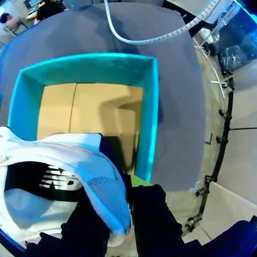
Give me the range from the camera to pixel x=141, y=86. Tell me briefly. I'd say 325 millimeters.
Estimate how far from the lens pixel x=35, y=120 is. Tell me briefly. Approximately 299 millimeters.
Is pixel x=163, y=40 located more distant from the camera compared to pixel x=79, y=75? Yep
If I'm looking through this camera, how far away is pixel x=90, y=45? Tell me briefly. Roughly 334 millimeters from the viewpoint.
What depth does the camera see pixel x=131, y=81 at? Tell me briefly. Maybe 301 millimeters.
